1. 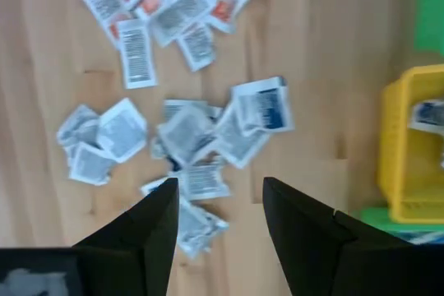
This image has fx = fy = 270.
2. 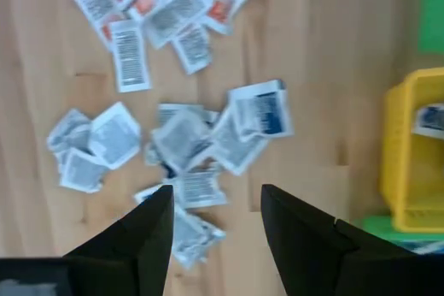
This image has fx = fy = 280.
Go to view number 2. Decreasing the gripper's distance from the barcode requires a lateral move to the left.
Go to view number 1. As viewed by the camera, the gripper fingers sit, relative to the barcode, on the right.
